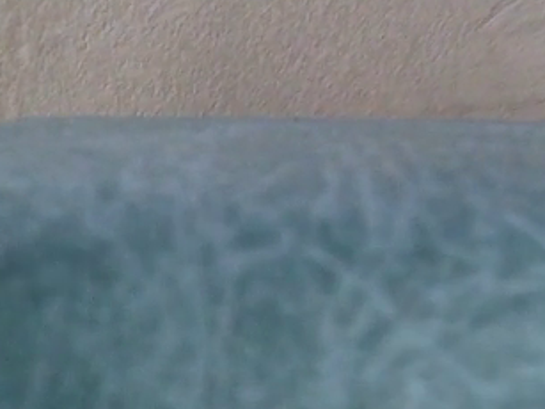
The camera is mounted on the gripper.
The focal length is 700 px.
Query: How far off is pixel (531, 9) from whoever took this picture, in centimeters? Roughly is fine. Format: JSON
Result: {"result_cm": 12}
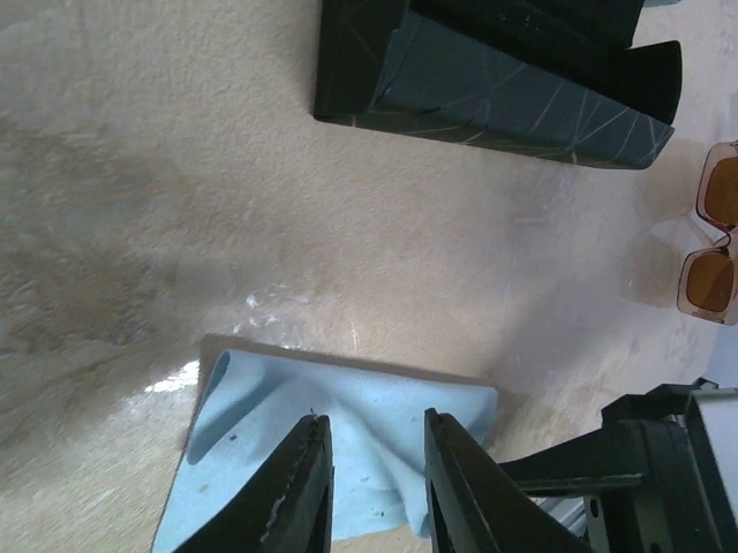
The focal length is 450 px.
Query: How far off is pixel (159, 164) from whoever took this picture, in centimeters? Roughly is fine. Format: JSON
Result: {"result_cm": 9}
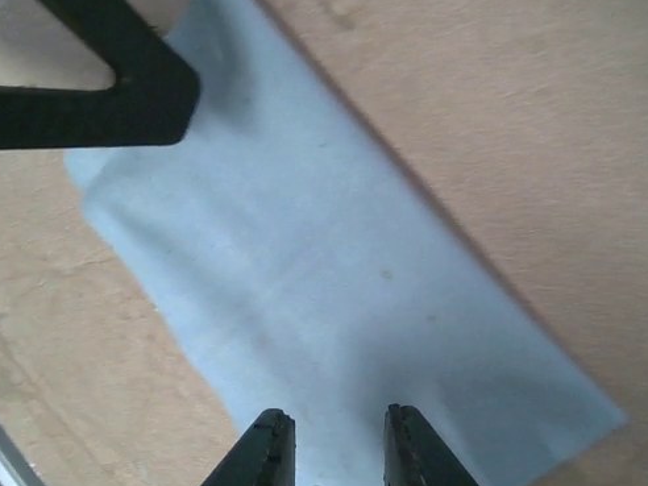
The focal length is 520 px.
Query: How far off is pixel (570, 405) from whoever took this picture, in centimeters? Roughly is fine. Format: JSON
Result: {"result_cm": 10}
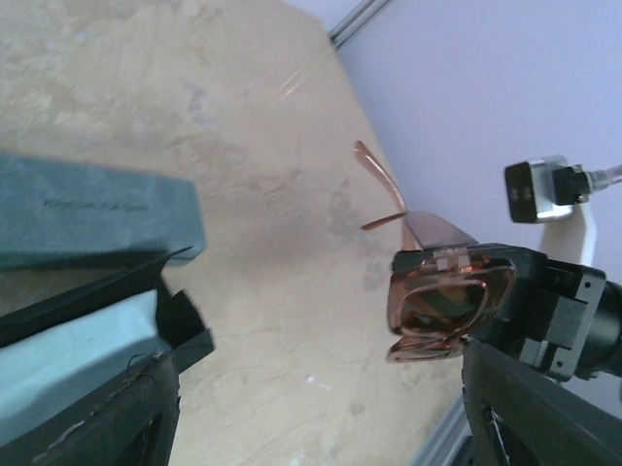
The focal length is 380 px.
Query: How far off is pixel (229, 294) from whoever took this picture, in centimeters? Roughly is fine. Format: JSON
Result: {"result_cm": 35}
